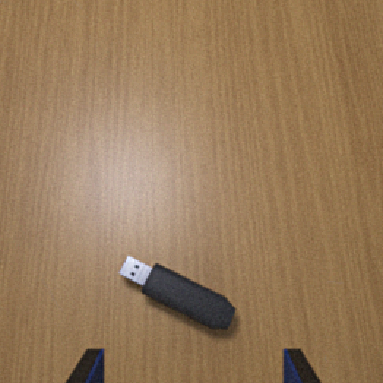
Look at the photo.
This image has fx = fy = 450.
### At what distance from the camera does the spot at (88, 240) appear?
around 0.207 metres

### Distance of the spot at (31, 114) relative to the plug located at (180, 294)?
around 0.118 metres

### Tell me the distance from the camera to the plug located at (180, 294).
around 0.186 metres

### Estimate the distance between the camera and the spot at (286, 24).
around 0.243 metres

